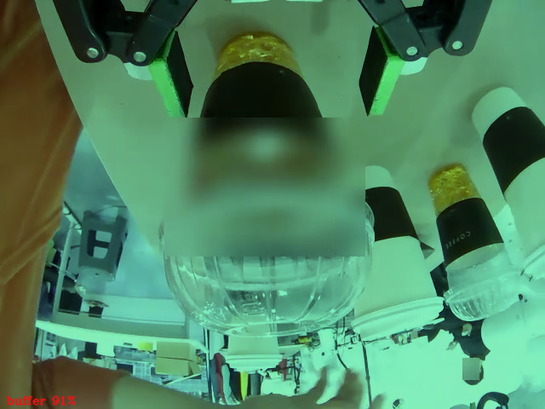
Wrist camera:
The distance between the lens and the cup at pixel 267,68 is 0.15 meters.
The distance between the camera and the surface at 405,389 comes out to 1.96 meters.
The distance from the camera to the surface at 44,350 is 3.34 meters.
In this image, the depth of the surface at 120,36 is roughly 0.08 meters.
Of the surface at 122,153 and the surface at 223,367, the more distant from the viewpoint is the surface at 223,367.
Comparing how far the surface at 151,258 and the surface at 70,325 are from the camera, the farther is the surface at 151,258.
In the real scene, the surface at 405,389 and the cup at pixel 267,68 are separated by 2.64 meters, point to point.
